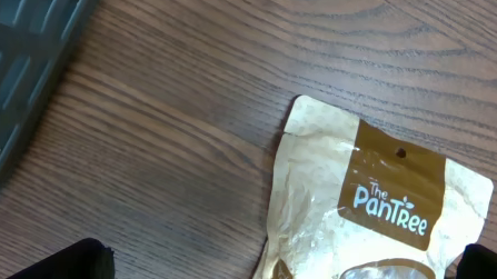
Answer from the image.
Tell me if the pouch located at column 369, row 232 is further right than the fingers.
yes
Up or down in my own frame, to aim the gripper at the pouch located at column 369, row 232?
down
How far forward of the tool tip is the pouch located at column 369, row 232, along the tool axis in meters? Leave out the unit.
0.096
